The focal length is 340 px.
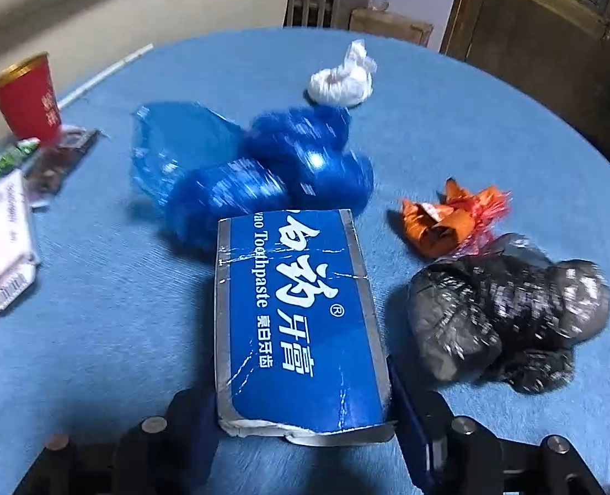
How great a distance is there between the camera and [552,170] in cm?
29.0

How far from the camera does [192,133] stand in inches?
5.92

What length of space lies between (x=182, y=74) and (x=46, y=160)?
19.2cm

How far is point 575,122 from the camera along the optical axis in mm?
1786

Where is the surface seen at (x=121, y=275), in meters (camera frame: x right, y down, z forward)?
(-0.102, 0.014, 0.168)

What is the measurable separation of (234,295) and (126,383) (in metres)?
0.076

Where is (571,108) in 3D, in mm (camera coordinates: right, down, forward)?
(1923, -1065, 1745)

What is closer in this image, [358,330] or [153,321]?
[358,330]

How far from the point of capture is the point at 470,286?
139mm

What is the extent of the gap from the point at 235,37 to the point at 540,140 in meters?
0.451

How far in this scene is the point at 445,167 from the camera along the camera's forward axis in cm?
25.5

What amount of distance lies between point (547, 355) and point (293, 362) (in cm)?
12.1

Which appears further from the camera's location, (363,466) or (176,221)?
(176,221)

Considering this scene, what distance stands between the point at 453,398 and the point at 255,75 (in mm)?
353

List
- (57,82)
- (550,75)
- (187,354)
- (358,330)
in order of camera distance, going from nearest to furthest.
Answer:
(358,330), (187,354), (57,82), (550,75)

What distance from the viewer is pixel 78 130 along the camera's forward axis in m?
0.242

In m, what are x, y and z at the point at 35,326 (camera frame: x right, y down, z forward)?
(-0.151, 0.041, 0.141)

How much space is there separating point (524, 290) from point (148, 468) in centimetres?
15.5

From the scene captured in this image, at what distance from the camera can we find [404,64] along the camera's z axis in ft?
1.364

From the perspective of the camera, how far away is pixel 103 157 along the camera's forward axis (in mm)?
234

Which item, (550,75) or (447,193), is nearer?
(447,193)

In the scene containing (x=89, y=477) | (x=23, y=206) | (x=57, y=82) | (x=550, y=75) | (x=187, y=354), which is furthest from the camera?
(x=550, y=75)

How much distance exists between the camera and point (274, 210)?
148 mm
